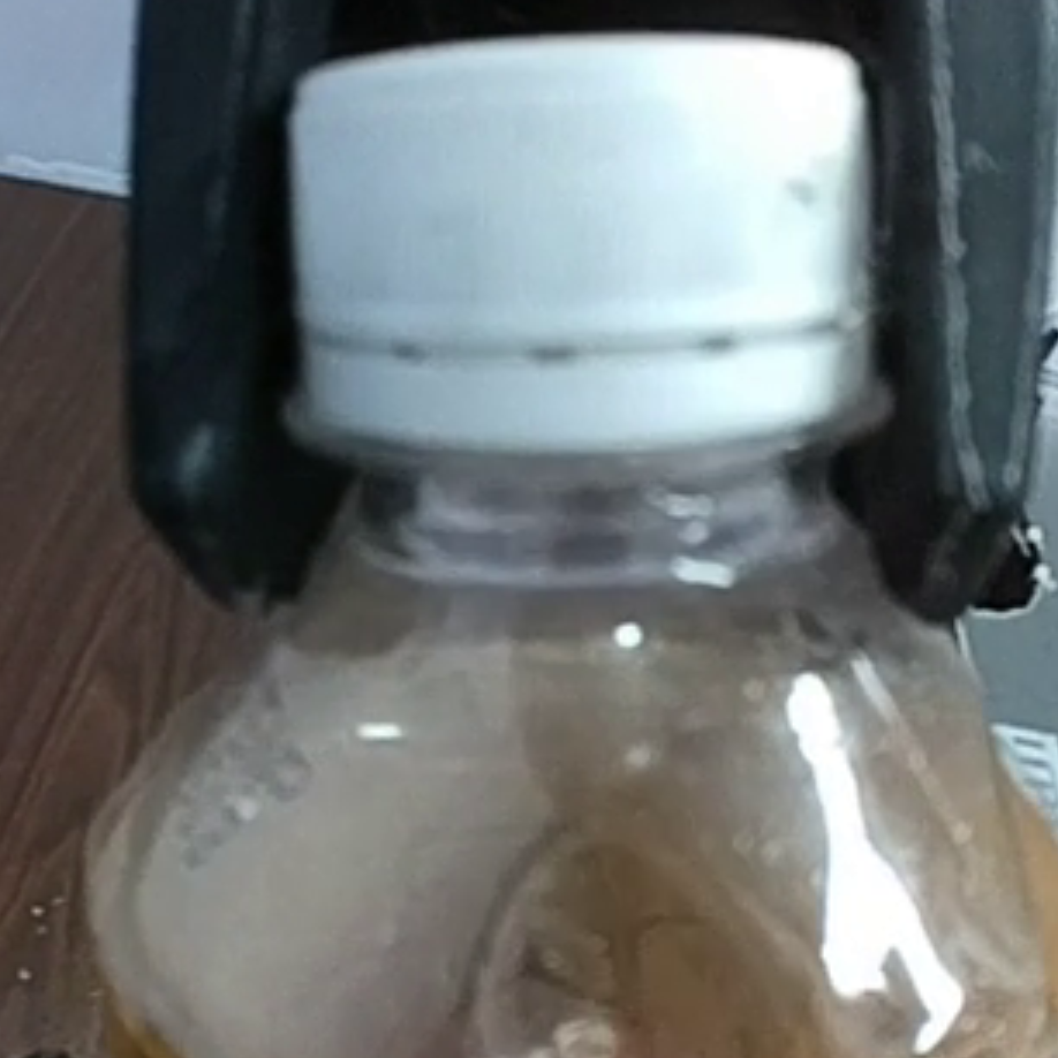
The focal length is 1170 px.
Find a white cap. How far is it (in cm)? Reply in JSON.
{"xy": [575, 243], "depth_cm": 4.4}
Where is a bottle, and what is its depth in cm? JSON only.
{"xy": [596, 935], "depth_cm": 4.8}
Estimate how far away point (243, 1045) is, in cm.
4.9
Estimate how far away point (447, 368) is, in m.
0.046
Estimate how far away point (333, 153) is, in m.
0.047
